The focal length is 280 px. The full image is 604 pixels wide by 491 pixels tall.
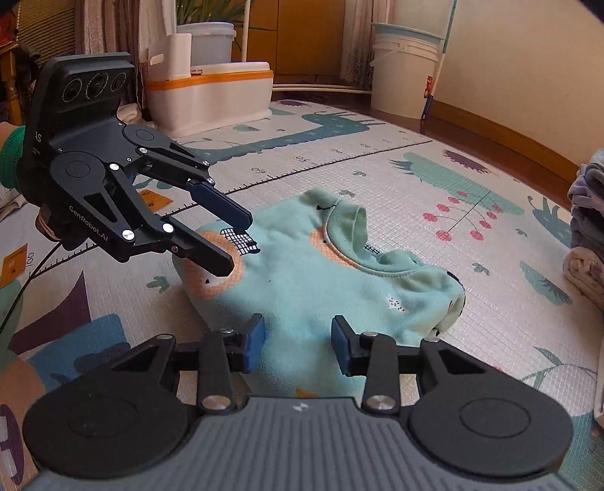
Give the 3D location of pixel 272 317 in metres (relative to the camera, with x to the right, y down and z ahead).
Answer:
(-0.016, 0.039, 0.173)

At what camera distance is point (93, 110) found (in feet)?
0.495

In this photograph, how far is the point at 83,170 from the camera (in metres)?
0.136

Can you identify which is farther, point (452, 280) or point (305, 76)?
point (305, 76)

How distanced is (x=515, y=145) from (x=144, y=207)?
4.985 feet

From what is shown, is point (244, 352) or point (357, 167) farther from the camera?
point (357, 167)

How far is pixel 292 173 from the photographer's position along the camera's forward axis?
0.472 meters

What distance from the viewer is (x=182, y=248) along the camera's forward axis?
0.530ft

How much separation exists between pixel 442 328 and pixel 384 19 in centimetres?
170.2

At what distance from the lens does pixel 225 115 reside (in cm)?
72.3

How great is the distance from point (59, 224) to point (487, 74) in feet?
5.327

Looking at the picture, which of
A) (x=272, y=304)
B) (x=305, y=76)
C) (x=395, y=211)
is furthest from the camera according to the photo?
(x=305, y=76)

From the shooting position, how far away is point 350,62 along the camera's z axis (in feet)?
4.488

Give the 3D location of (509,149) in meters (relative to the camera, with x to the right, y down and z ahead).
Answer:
(1.041, -0.518, 1.022)

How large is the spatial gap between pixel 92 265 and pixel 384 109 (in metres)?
1.333

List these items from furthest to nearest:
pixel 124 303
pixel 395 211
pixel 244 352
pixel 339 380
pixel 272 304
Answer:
pixel 395 211 → pixel 124 303 → pixel 272 304 → pixel 339 380 → pixel 244 352

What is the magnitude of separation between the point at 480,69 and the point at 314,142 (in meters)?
1.143

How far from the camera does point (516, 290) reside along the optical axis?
268mm

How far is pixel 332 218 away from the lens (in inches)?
10.41

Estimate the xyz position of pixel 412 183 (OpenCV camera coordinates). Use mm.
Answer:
(210, -131, 477)

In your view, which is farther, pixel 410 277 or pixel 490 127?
pixel 490 127

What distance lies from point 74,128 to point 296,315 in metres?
0.213

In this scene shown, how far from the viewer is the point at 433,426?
43 millimetres
